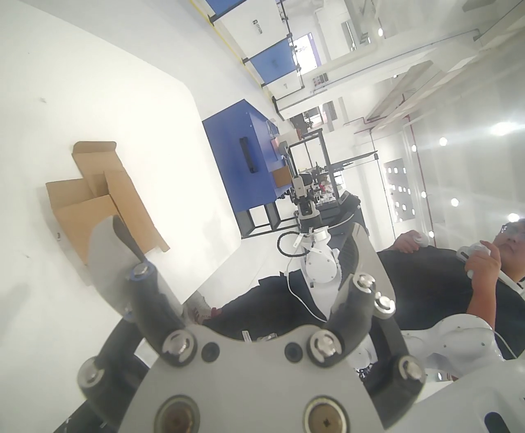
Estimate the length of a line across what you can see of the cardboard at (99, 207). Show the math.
True size ≈ 12.7 cm
Edges: (62, 227), (135, 189)
Size in the image = sqrt((135 - 62)^2 + (227 - 189)^2) = 82 px
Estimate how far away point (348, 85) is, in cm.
536.4
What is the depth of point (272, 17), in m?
3.308
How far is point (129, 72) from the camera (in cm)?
44.1
